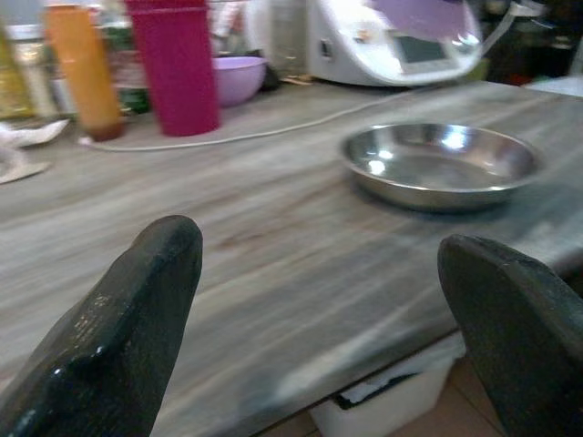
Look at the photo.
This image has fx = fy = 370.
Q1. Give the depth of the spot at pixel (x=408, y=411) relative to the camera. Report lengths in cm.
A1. 83.6 centimeters

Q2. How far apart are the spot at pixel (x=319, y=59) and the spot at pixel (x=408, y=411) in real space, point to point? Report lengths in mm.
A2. 783 millimeters

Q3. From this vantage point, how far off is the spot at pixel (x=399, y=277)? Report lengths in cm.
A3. 21.7 centimeters

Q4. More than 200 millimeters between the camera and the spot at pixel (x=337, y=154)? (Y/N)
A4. Y

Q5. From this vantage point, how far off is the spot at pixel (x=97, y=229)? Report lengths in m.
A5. 0.282 meters

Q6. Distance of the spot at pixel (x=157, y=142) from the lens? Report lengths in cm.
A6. 46.0 centimeters

